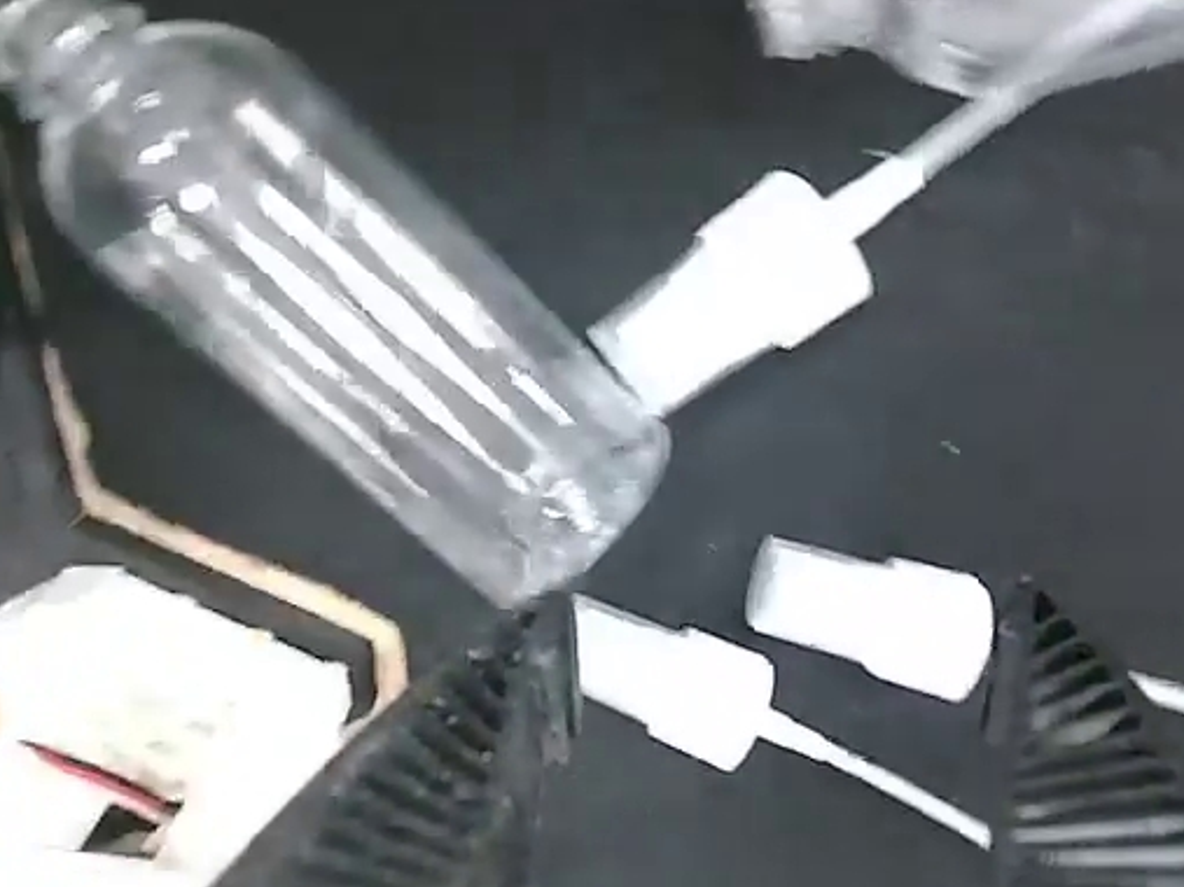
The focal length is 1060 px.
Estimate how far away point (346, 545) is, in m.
0.206
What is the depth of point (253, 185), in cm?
17.5
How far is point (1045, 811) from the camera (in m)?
0.093
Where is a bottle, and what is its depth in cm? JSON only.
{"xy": [213, 180], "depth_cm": 17.4}
